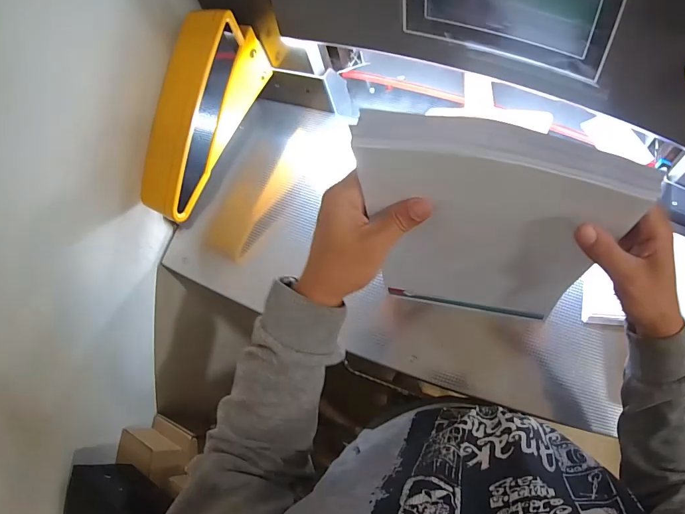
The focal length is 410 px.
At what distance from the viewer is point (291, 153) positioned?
72.5 cm

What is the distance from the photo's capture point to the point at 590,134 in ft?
1.755

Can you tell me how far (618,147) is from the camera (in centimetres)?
51.0

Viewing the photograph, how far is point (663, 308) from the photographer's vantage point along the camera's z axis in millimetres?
236

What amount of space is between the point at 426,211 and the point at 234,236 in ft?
1.530

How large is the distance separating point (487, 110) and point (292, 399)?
474mm

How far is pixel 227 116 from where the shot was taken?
0.546 meters

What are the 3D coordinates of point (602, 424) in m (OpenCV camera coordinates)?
(0.318, 0.220, 0.408)

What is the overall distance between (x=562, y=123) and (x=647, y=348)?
42.6cm

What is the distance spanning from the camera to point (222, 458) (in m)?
0.319

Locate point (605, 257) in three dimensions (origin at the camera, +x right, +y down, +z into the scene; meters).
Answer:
(0.181, 0.002, 0.241)

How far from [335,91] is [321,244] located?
37.5cm

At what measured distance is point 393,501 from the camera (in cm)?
24.2

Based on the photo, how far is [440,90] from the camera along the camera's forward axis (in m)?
0.597

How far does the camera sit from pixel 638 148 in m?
0.500

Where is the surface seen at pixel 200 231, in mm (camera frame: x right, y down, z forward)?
(-250, -42, 685)

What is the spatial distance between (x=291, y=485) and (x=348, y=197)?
279mm
